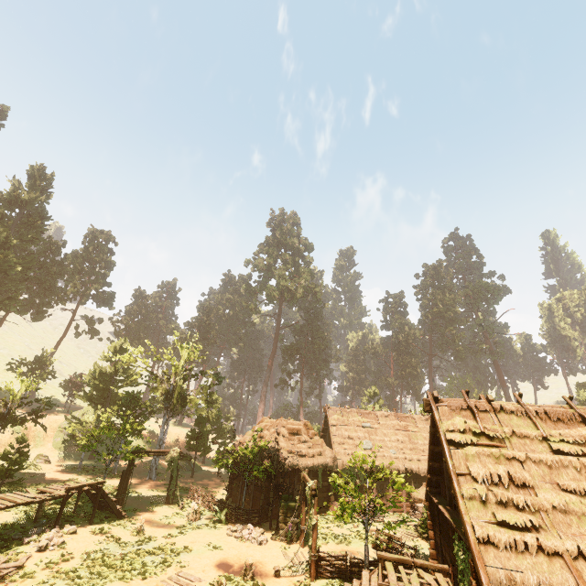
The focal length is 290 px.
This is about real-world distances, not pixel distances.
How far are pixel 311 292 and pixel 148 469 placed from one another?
44.1 metres

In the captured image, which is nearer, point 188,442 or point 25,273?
point 188,442

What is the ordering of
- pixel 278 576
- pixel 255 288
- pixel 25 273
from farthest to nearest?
pixel 255 288
pixel 25 273
pixel 278 576

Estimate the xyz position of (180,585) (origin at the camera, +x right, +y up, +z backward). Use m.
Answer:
(-4.51, -11.76, -11.77)

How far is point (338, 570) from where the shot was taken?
1330cm

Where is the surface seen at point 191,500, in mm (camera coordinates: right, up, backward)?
(-8142, -16689, -23578)

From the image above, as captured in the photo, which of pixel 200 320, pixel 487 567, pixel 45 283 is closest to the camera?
pixel 487 567

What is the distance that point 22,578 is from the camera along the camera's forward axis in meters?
11.3

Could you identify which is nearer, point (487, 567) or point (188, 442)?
point (487, 567)

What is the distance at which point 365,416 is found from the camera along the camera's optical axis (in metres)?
30.2

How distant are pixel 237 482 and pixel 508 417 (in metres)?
21.3

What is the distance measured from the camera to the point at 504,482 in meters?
9.12

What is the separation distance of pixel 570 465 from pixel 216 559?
603 inches

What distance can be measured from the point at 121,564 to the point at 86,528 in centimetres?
454

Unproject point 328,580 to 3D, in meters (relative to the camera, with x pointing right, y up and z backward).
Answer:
(1.58, -12.89, -13.16)

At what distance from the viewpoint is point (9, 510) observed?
16125 millimetres

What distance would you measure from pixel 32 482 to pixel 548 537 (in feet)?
109

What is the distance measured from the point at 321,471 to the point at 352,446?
4.20m

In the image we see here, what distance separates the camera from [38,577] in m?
11.4

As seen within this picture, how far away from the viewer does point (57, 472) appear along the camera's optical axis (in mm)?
27156

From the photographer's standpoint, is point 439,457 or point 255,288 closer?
point 439,457

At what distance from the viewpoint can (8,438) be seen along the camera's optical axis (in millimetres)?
31344

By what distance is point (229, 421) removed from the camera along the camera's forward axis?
45562 mm
